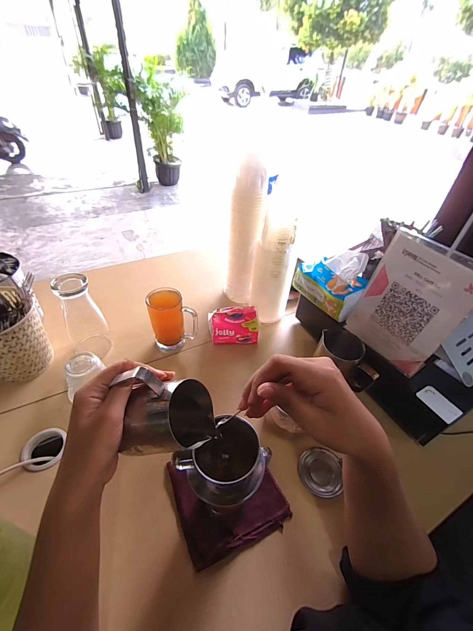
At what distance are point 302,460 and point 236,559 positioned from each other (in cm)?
16.5

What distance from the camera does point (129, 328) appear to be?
67.1cm

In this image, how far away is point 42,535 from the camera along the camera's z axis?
0.240m

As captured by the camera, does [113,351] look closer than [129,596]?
No

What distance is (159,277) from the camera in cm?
82.4

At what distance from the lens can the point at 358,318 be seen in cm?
54.1

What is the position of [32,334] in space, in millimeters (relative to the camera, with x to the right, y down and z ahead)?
(-364, 34, 511)

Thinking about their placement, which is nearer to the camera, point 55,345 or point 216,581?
point 216,581

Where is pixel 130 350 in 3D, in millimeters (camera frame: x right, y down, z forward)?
(-229, 77, 617)

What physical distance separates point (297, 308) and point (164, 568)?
0.538 metres

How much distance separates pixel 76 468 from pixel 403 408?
1.643 ft

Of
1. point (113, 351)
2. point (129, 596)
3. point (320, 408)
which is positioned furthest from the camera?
point (113, 351)

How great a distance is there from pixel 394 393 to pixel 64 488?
501mm

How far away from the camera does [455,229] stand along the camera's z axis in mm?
739

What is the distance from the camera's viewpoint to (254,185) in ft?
1.892

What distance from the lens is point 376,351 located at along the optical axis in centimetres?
52.6

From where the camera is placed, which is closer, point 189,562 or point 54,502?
point 54,502

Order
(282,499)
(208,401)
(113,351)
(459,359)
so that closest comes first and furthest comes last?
(208,401)
(282,499)
(459,359)
(113,351)

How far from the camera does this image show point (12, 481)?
42.1cm

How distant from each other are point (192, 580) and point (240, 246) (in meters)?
0.588

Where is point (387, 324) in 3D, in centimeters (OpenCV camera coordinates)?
(26.8, 1.6, 49.9)

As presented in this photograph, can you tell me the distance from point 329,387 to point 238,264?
1.656 feet

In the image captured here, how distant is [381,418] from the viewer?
63.2 cm
